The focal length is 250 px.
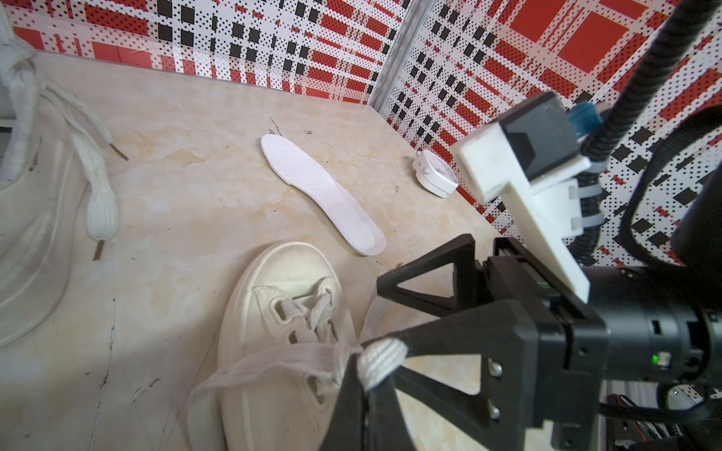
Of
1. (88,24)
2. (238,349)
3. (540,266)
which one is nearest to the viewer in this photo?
(540,266)

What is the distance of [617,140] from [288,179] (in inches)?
12.81

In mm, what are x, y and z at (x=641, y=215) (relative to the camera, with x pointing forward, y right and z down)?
(448, 492, -12)

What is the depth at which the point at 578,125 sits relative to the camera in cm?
11.5

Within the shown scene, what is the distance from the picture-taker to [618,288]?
12.8cm

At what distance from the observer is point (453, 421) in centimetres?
12.2

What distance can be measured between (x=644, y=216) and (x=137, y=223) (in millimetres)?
732

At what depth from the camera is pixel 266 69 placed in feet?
1.783

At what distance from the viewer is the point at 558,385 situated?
0.337 ft

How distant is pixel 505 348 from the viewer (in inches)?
4.01

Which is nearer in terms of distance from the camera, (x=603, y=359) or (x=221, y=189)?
(x=603, y=359)

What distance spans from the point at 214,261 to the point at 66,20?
0.406m

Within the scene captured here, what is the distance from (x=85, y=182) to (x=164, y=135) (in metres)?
0.108

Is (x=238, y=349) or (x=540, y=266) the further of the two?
(x=238, y=349)

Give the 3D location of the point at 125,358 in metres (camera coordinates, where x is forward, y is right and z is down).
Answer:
(0.168, -0.159, 0.084)

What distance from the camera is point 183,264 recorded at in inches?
8.78

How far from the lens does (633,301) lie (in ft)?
0.403

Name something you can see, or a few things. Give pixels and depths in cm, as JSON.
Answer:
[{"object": "white insole", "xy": [320, 188], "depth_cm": 37.3}]
